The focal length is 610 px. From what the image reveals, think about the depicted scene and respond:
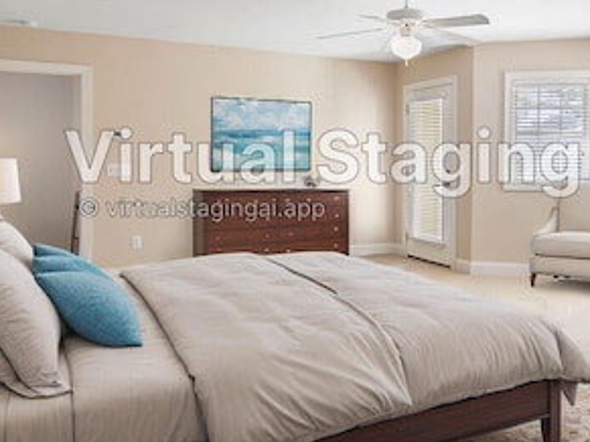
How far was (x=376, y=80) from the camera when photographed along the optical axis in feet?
25.0

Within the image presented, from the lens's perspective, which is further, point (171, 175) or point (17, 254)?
point (171, 175)

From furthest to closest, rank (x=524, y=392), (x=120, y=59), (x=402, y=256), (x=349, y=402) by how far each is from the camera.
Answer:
1. (x=402, y=256)
2. (x=120, y=59)
3. (x=524, y=392)
4. (x=349, y=402)

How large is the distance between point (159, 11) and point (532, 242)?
4024mm

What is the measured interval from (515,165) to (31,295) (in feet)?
17.5

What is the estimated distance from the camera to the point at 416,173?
7.44 m

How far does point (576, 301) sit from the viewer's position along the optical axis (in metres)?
5.15

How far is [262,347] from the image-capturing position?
2.17 meters

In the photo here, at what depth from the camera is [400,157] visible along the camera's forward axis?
25.3 feet

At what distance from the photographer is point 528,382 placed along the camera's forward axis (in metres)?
2.47

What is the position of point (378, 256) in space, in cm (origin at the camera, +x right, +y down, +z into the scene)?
(109, 43, 780)

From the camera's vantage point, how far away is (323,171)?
295 inches

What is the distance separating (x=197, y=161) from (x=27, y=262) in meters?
4.08

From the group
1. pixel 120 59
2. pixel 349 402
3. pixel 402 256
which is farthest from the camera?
pixel 402 256

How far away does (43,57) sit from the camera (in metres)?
6.28

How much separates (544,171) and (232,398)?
5237mm

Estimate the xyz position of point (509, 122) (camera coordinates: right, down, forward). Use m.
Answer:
(2.33, -1.06, 6.31)

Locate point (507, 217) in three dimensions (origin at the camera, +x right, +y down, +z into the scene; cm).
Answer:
(231, -4, 640)

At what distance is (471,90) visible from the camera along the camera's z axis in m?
6.39

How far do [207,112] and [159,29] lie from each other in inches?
42.6

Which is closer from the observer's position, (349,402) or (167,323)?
(349,402)

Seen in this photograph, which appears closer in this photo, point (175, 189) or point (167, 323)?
point (167, 323)

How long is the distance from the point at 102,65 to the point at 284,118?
1.99m
